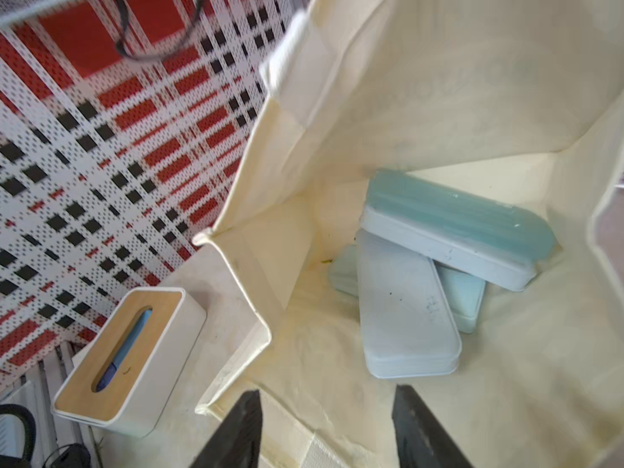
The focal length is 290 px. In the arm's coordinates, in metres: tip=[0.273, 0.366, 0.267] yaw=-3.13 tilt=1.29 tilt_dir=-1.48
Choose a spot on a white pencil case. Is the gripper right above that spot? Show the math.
White pencil case: at (403, 308)
Where the gripper would land: below the picture
Gap right in the picture ≈ 0.039 m
Gap up in the picture ≈ 0.124 m
Picture right, in the arm's axes = (cos(yaw), sin(yaw)) = (cos(-3.13), sin(-3.13)) = (-1.000, -0.012)
Picture up, in the arm's axes = (-sin(yaw), cos(yaw)) = (0.012, -1.000)
Move = gap right × picture right + gap up × picture up = 0.039 × (-1.000, -0.012) + 0.124 × (0.012, -1.000) = (-0.038, -0.124) m
Goal = tip + move = (0.273, 0.366) + (-0.038, -0.124) = (0.235, 0.242) m
Length of the move = √((-0.038)² + (-0.124)²) = 0.130 m
Lined up (within 0.02 m)? 0.130 ≥ 0.02, so no
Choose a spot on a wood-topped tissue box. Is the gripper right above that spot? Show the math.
Wood-topped tissue box: at (126, 356)
Where the gripper would land: below the picture
Gap right in the picture ≈ -0.331 m
Gap up in the picture ≈ 0.157 m
Picture right, in the arm's axes = (cos(yaw), sin(yaw)) = (cos(-3.13), sin(-3.13)) = (-1.000, -0.012)
Picture up, in the arm's axes = (-sin(yaw), cos(yaw)) = (0.012, -1.000)
Move = gap right × picture right + gap up × picture up = -0.331 × (-1.000, -0.012) + 0.157 × (0.012, -1.000) = (0.333, -0.153) m
Goal = tip + move = (0.273, 0.366) + (0.333, -0.153) = (0.606, 0.213) m
Length of the move = √(0.333² + (-0.153)²) = 0.366 m
Lined up (within 0.02 m)? 0.366 ≥ 0.02, so no
